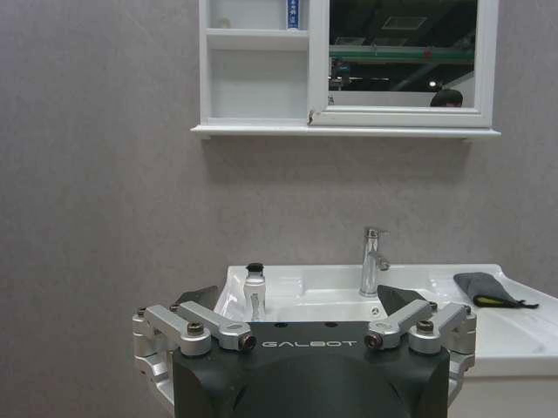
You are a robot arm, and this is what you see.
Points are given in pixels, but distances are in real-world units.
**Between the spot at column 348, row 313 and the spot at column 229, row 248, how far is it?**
about 37.5 centimeters

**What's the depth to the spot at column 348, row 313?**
about 89.2 centimeters

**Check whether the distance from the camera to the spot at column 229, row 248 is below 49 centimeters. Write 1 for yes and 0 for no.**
0

